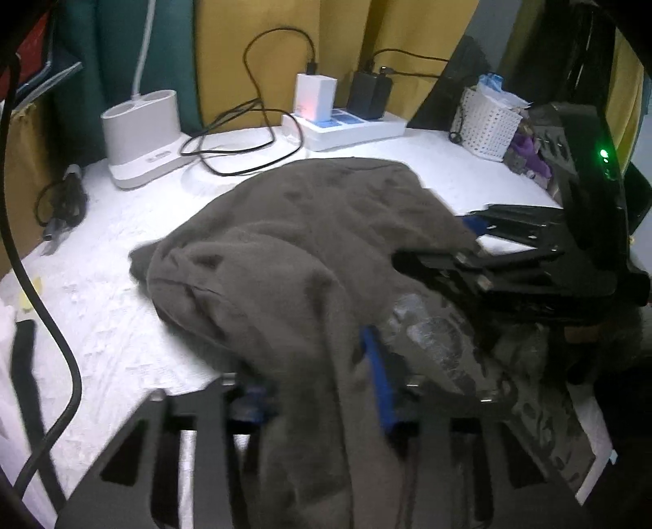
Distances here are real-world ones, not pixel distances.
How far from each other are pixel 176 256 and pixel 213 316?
0.041 metres

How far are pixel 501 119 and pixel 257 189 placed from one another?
1.396 feet

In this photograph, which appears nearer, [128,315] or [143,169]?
[128,315]

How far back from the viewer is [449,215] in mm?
172

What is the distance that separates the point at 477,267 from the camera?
0.109 m

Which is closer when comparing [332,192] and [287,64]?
[332,192]

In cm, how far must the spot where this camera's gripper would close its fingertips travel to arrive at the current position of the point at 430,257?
7.5

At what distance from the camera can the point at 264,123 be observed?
28.4 centimetres

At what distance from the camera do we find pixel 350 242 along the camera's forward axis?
155 mm

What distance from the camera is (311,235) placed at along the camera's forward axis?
0.493 ft

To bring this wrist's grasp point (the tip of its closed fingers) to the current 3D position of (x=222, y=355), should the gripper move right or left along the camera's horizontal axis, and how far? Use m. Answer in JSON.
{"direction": "left", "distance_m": 0.051}

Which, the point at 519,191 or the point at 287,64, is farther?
the point at 519,191

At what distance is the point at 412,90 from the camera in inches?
11.99

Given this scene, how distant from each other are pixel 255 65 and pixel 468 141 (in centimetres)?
37.7

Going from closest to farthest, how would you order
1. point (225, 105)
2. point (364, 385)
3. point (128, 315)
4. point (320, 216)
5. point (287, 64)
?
point (364, 385)
point (128, 315)
point (320, 216)
point (287, 64)
point (225, 105)

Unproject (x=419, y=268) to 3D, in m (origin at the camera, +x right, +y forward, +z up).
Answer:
(0.056, 0.139, 0.001)

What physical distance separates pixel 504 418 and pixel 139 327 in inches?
6.60

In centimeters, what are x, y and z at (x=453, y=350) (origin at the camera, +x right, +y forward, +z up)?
(6.9, 11.5, -4.3)

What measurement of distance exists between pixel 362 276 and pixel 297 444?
95 mm

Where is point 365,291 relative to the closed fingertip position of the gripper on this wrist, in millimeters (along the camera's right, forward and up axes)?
(23, 3, 23)

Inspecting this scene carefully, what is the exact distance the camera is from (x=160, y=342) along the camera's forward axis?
109 millimetres

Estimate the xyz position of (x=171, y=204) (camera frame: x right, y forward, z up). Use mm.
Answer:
(-126, 174, 55)

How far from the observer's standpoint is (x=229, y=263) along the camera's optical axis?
94 mm

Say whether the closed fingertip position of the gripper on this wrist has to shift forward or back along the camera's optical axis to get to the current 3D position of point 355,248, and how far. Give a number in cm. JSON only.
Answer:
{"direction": "forward", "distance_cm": 2.2}

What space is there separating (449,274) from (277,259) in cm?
9.2

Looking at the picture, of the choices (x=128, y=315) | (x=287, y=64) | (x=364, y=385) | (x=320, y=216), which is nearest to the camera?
(x=364, y=385)

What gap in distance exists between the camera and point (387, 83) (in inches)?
9.84
